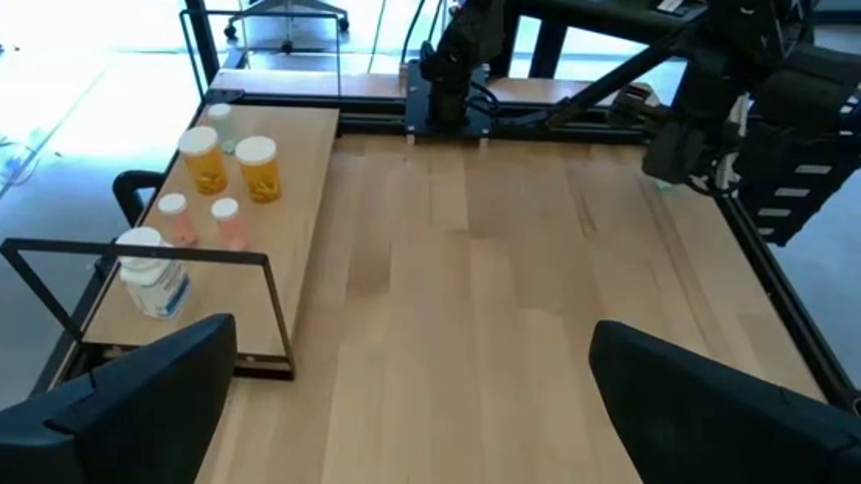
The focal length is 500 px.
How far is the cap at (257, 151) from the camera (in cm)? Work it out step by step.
Actual span ≈ 4.4 cm
Opposite edges: (235, 151), (275, 151)
Apparent span = 275 - 235 = 40 px
Depth = focal length · actual span / apparent span = 500 · 4.4 / 40 = 55.0 cm
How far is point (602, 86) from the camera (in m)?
0.663
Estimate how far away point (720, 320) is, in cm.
53.2
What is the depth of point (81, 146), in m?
2.073
